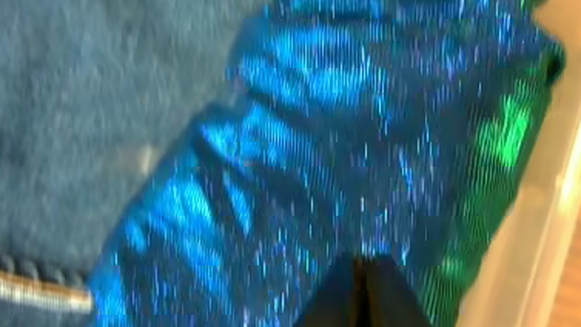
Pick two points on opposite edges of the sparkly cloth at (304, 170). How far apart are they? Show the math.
Physical size ≈ 12.9 cm
Edges: (195, 120), (481, 253)
Size in the image = √((481 - 195)² + (253 - 120)²) = 315 px
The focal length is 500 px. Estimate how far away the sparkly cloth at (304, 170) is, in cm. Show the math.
Depth = focal length · physical size / size in the image = 500 · 12.9 / 315 = 20.5 cm
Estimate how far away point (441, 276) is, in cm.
18.3
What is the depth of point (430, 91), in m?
0.187
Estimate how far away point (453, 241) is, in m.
0.183
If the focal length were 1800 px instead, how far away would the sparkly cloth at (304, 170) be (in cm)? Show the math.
Depth = focal length · physical size / size in the image = 1800 · 12.9 / 315 = 73.7 cm
